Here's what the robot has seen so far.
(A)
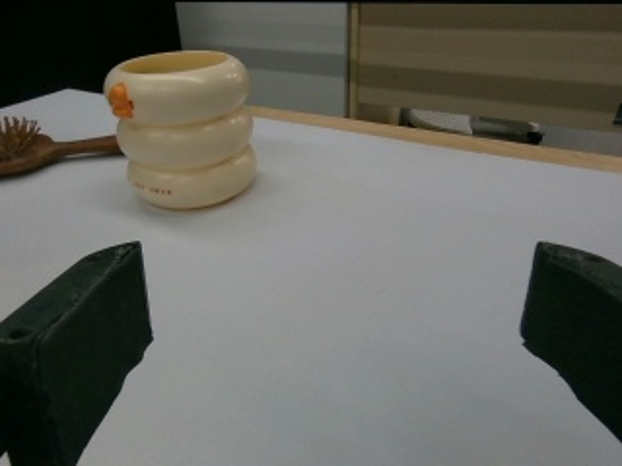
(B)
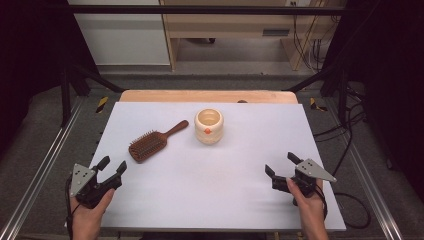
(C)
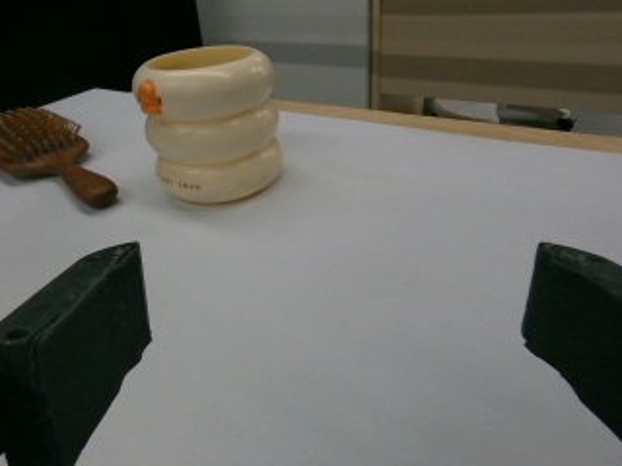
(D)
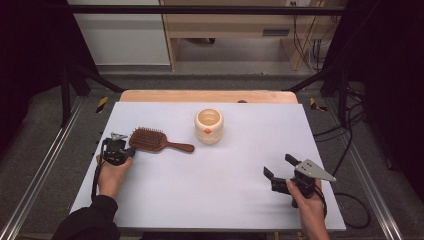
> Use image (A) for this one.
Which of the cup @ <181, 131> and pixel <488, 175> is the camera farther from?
pixel <488, 175>
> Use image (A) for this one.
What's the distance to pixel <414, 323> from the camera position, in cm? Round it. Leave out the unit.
22
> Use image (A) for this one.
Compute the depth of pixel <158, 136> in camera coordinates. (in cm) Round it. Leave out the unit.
28
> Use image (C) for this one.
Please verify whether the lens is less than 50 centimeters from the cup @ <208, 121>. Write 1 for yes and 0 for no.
1
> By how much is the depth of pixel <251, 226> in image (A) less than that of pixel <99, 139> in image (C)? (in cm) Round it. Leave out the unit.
17
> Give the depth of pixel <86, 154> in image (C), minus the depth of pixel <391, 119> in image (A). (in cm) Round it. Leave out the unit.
-135
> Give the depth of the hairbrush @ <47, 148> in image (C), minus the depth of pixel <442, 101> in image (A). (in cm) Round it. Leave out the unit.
-101
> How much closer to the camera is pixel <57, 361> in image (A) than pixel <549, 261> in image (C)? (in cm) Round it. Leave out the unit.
3
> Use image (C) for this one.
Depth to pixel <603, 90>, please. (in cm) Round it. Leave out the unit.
120
